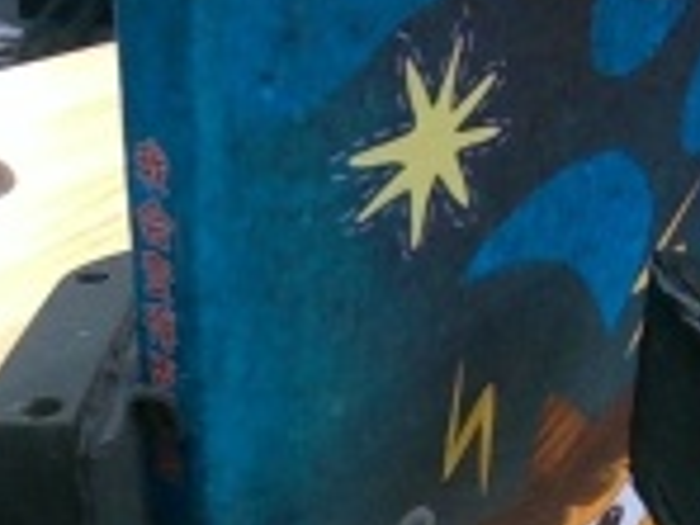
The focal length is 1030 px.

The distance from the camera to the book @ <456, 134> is eight centimetres.
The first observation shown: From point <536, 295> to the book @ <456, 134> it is two centimetres.
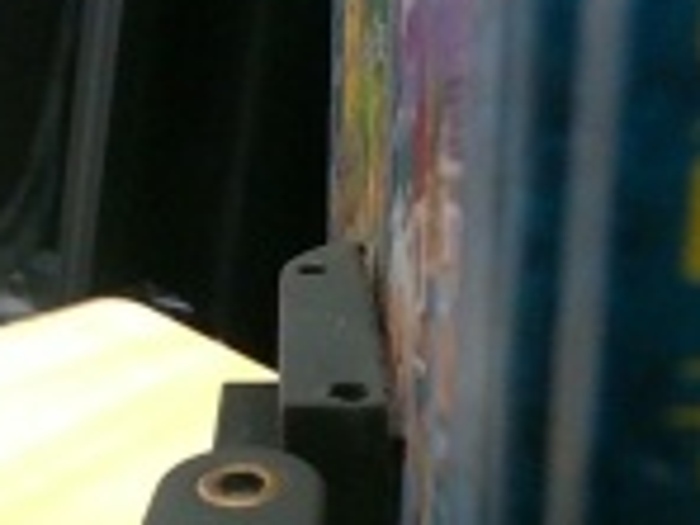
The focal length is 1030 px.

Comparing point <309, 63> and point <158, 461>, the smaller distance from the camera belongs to point <158, 461>.
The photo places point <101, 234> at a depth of one hundred seventy centimetres.
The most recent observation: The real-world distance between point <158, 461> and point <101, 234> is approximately one hundred twenty-one centimetres.
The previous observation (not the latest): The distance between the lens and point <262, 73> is six centimetres.
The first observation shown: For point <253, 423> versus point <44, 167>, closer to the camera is point <253, 423>.
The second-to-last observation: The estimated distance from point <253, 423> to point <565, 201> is four centimetres.
